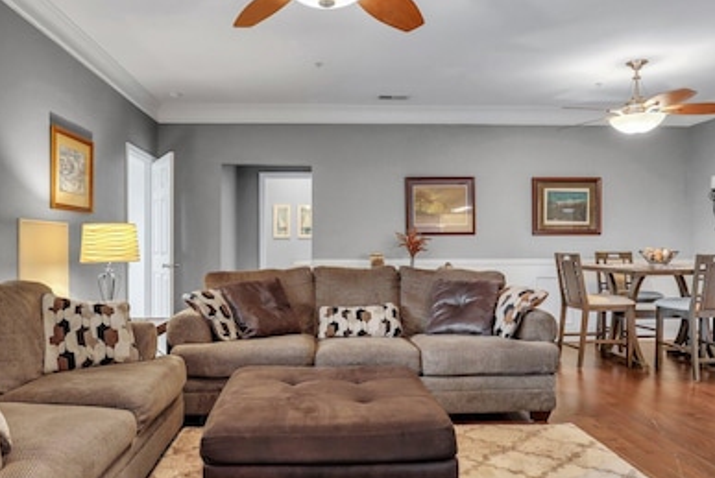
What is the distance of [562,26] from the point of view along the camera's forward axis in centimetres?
412

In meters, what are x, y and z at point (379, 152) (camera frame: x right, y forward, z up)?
(0.23, 6.60, 0.96)

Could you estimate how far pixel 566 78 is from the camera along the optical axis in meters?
5.44

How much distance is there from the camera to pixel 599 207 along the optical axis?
681 cm

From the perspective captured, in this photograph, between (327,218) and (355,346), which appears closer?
(355,346)

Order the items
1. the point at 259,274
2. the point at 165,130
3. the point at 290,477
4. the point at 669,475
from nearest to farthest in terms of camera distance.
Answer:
1. the point at 290,477
2. the point at 669,475
3. the point at 259,274
4. the point at 165,130

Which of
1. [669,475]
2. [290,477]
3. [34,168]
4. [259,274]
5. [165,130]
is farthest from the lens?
[165,130]

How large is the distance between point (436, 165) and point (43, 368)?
4791 millimetres

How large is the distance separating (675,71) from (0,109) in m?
5.16

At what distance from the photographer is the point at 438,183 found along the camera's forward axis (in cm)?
663

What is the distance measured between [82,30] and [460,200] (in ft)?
13.6

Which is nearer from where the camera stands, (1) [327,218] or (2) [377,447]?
(2) [377,447]

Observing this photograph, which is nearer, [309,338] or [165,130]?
[309,338]

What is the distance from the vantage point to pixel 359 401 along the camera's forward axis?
7.97 ft

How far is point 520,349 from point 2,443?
2.84 metres

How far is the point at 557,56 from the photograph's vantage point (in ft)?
15.7

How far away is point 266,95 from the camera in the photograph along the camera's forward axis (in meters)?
5.92

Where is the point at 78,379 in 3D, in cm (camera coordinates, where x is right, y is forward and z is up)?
(-122, 254, -61)

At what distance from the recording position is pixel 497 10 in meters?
3.82

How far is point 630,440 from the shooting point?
10.7 feet

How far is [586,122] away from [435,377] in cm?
388

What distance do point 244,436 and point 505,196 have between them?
17.1 ft

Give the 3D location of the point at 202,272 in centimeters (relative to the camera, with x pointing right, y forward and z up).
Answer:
(-170, 638, -36)
